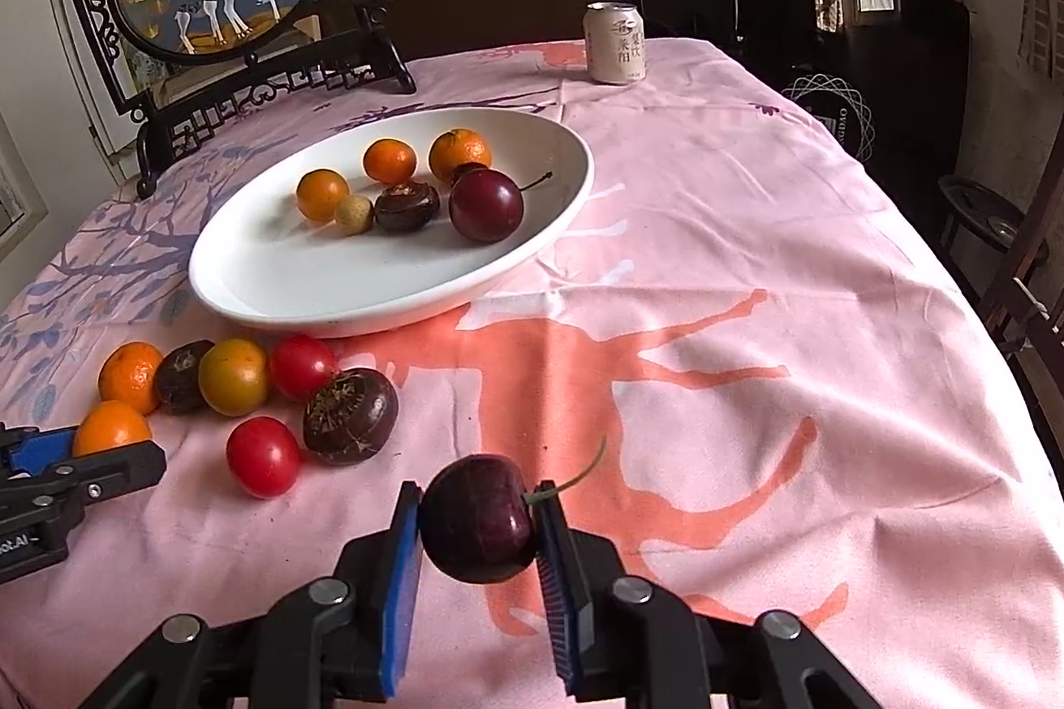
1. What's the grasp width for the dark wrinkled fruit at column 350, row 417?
About 4.0 cm.
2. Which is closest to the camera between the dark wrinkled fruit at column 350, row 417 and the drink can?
The dark wrinkled fruit sits closer.
